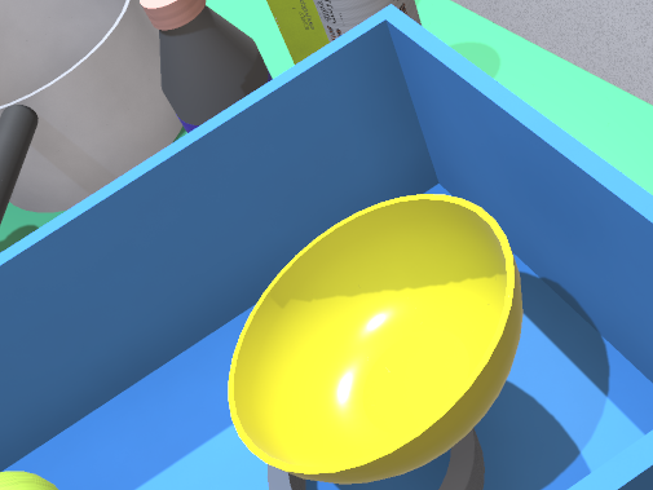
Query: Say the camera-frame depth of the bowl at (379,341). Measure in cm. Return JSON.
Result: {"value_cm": 41.7}
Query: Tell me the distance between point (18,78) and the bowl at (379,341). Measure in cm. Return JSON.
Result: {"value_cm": 43.2}
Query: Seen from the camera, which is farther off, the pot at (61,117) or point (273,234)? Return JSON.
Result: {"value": "pot at (61,117)"}
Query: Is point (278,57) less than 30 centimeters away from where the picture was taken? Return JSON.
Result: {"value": false}
